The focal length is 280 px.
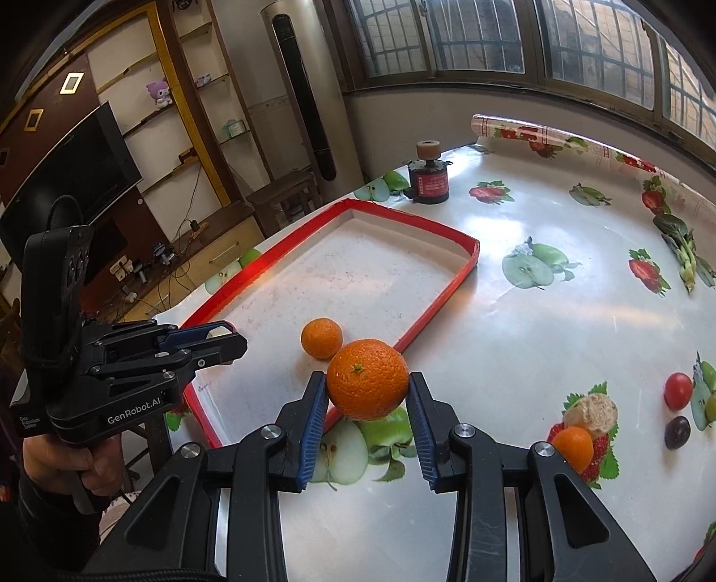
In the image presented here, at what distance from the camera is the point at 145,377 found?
0.104 meters

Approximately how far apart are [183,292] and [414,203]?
165.5 cm

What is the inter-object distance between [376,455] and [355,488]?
2.9cm

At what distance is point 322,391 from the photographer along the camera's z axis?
0.103 m

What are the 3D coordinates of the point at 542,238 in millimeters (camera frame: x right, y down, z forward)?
(217, -86, 280)

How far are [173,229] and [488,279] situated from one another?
214.0 centimetres

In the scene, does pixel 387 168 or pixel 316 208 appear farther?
pixel 387 168

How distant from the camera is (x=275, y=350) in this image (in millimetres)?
250

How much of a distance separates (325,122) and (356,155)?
0.387 m

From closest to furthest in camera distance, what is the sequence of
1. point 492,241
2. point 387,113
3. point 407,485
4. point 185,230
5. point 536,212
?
1. point 407,485
2. point 492,241
3. point 536,212
4. point 387,113
5. point 185,230

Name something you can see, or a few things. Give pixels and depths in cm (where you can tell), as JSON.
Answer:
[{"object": "dark grape", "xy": [677, 432]}, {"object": "green grape", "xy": [711, 405]}, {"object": "fruit-print tablecloth", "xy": [514, 340], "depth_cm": 20.7}, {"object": "red tomato", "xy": [677, 391]}]

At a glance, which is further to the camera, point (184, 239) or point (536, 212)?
point (184, 239)

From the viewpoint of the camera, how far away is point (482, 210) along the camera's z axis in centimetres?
34.1

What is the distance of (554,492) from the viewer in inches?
1.70

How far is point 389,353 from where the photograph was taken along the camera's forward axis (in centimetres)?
11.3

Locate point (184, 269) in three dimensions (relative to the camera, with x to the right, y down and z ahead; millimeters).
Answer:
(-1122, -240, 1438)

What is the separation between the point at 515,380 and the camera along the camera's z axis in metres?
0.184

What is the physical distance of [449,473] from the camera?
6.1cm
